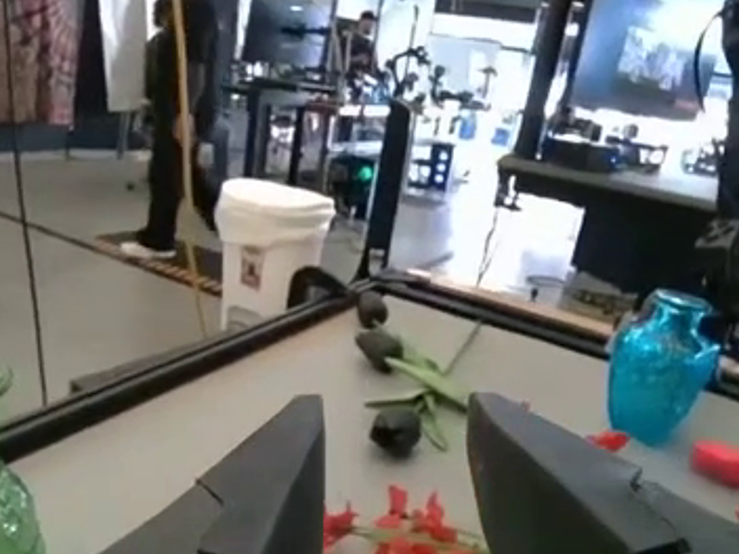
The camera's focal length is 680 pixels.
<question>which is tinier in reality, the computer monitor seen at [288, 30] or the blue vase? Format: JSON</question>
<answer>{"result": "blue vase"}</answer>
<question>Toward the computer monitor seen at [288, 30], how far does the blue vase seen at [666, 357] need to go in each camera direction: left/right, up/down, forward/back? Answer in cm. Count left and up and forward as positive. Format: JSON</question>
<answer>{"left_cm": 53.7, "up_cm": 183.0, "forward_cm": 373.1}</answer>
